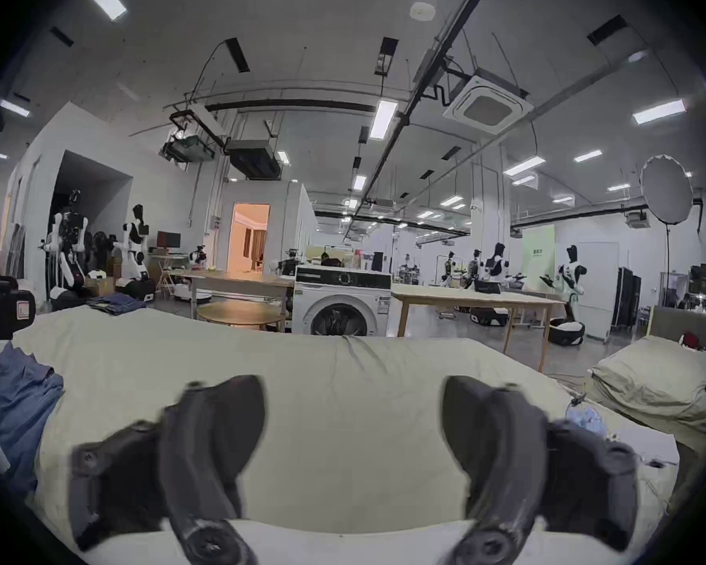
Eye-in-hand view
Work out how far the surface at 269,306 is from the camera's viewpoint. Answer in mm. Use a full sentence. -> The surface at 269,306 appears at a camera distance of 1945 mm.
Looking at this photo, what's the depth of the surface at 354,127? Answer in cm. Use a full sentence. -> The camera sees the surface at 354,127 at a depth of 599.1 cm.
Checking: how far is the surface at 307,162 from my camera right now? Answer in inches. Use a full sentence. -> The distance between the lens and the surface at 307,162 is 325.6 in.
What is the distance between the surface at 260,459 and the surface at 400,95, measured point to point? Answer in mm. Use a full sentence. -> In the real scene, the surface at 260,459 and the surface at 400,95 are separated by 5355 mm, point to point.
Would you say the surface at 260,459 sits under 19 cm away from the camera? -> no
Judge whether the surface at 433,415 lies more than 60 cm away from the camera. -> no
